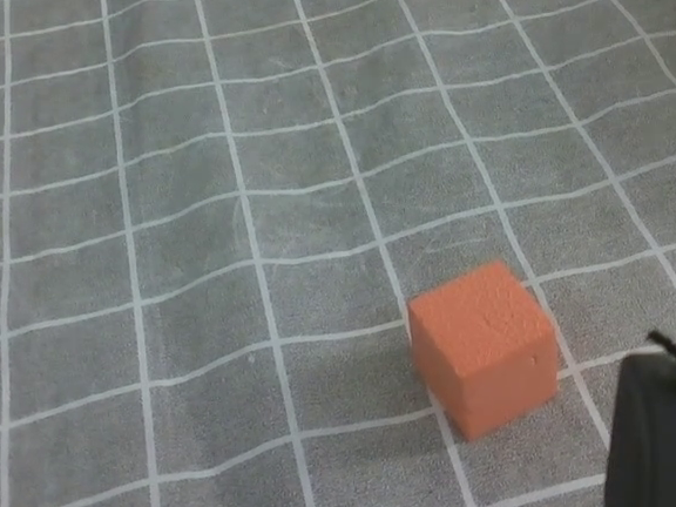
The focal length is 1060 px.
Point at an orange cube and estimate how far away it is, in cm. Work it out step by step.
Pixel: (486, 345)
Endpoints: (452, 279), (520, 417)
Size in the image = √((520 − 452)² + (417 − 279)²) = 154 px
Real size ≈ 5.0 cm
Depth = focal length × real size / size in the image = 1060 × 5.0 / 154 = 34.4 cm
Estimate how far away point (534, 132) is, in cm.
45.3
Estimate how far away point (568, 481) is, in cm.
33.3
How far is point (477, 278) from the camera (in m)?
0.351
